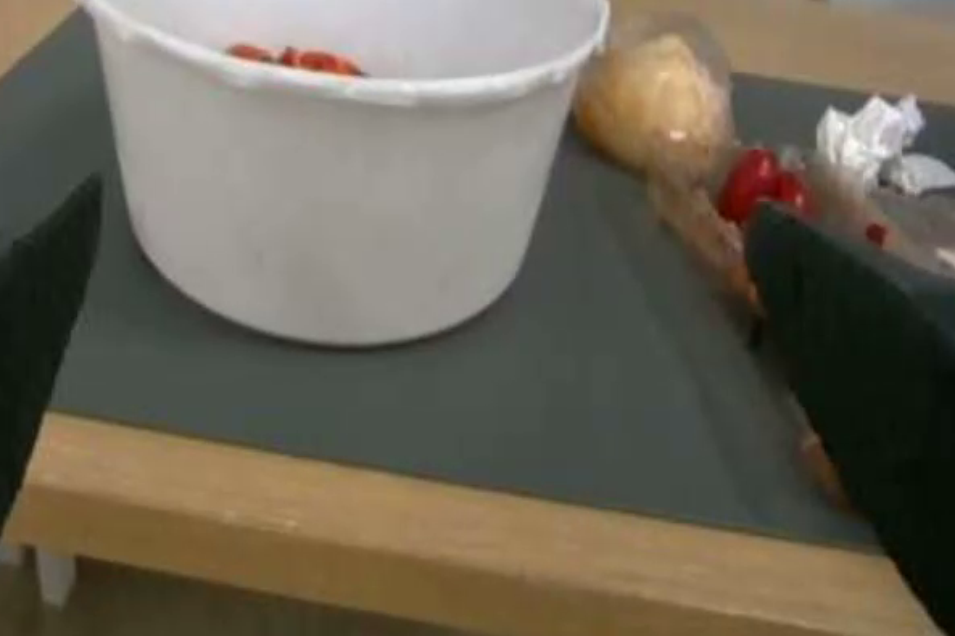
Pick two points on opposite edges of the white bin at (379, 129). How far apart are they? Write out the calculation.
Actual size ≈ 16.7 cm
Endpoints: (104, 69), (549, 166)
Size in the image = √((549 − 104)² + (166 − 69)²) = 455 px
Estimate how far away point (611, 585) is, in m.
0.232
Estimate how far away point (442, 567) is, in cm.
23.5
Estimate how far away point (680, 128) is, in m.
0.414
